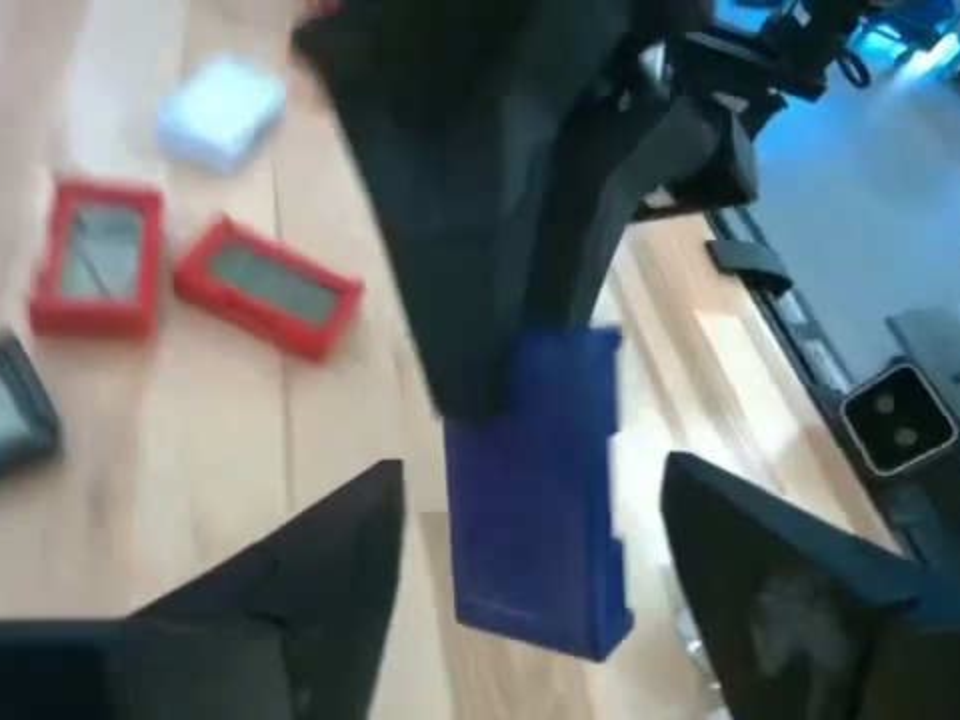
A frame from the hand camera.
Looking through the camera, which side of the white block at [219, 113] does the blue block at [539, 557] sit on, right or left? Right
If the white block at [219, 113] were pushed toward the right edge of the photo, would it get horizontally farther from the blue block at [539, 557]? No
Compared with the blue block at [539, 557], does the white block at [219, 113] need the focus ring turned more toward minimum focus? No
